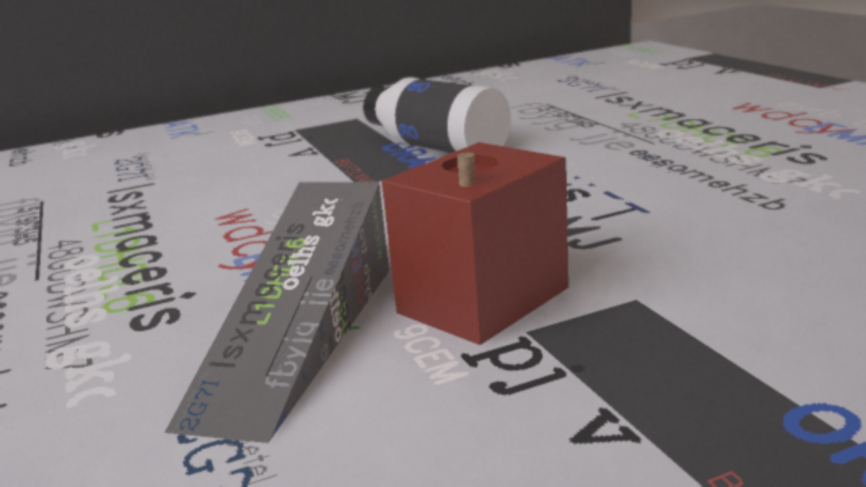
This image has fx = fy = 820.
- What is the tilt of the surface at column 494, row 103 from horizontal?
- 90 degrees
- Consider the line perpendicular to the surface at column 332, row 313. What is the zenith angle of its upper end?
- 89 degrees
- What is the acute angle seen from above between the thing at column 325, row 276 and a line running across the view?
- 75 degrees
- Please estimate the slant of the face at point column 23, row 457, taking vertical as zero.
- 90 degrees
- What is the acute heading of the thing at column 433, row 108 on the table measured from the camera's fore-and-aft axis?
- 44 degrees
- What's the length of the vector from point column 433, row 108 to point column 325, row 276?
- 24 centimetres
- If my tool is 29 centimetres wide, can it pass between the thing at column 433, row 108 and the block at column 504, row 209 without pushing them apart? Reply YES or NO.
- NO
